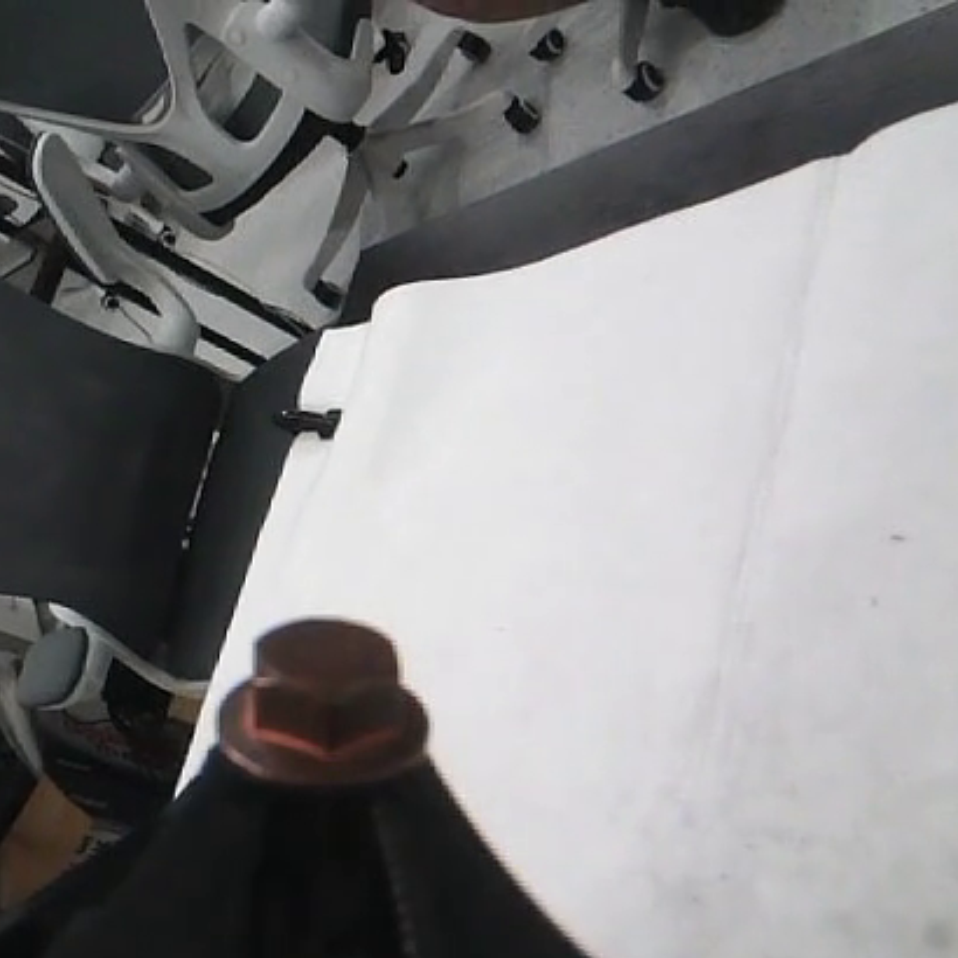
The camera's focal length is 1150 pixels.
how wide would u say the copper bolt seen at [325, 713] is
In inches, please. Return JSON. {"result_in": 0.7}
